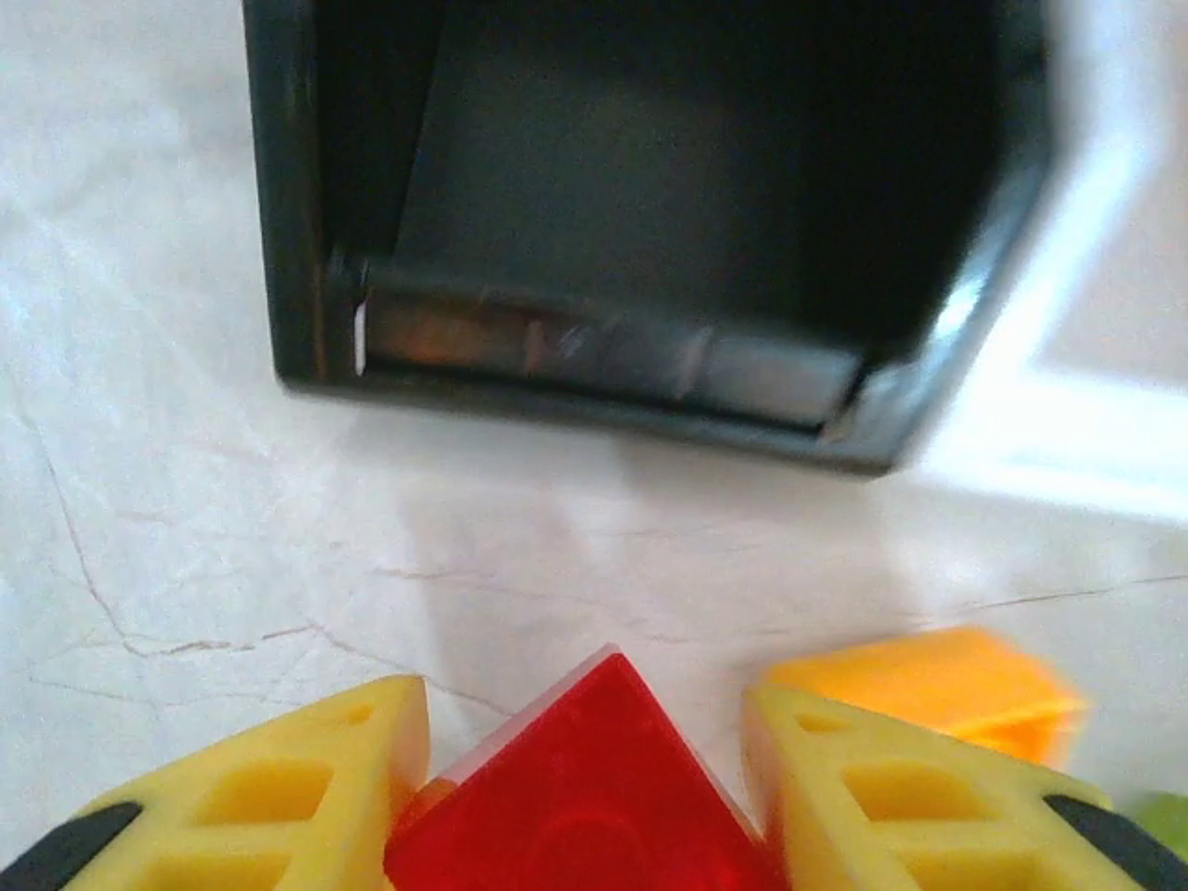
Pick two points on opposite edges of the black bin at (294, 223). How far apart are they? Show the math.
Real size: about 12.0 cm
Opposite edges: (262, 237), (1023, 237)
Apparent size = 1023 - 262 = 761 px
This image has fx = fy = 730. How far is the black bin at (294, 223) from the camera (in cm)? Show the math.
Depth = focal length * real size / apparent size = 730 * 12.0 / 761 = 11.5 cm
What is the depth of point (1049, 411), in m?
0.13
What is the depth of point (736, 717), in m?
0.08
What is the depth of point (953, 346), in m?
0.12
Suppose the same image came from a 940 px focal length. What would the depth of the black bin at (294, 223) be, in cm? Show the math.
Depth = focal length * real size / apparent size = 940 * 12.0 / 761 = 14.8 cm
